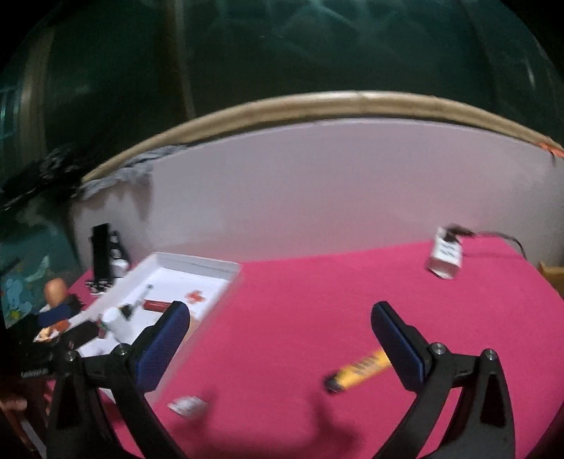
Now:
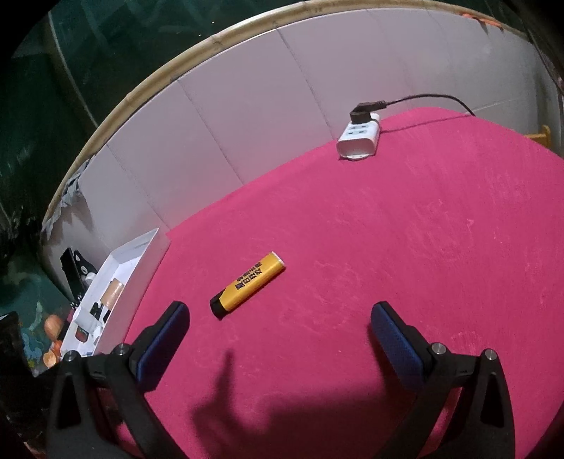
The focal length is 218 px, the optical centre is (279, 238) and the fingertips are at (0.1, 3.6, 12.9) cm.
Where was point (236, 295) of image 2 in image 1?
[353, 379]
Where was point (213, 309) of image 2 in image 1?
[326, 384]
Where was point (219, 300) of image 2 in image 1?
[334, 379]
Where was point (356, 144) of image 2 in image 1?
[445, 266]
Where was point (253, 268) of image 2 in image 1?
[366, 358]
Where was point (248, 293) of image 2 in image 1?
[362, 379]
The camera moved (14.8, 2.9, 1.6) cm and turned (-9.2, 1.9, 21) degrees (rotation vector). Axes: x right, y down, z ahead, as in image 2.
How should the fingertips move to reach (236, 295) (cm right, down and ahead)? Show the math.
Match in image 1: (353, 379)
Lens distortion: too large to triangulate
Depth ≈ 18.2 cm
Right of the camera ≈ -3.7 cm
Down from the camera ≈ 5.0 cm
Offset = (right, down, depth) - fingertips = (-3.7, 5.0, 18.2) - (0.1, 3.6, 12.9) = (-3.8, 1.4, 5.3) cm
Would the fingertips close on that exact spot? no
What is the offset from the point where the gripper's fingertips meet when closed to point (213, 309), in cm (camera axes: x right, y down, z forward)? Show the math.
Match in image 1: (326, 384)
Lens distortion: too large to triangulate
Depth ≈ 18.5 cm
Right of the camera ≈ -6.1 cm
Down from the camera ≈ 6.5 cm
Offset = (right, down, depth) - fingertips = (-6.1, 6.5, 18.5) - (0.1, 3.6, 12.9) = (-6.2, 2.9, 5.6) cm
Would the fingertips close on that exact spot? no
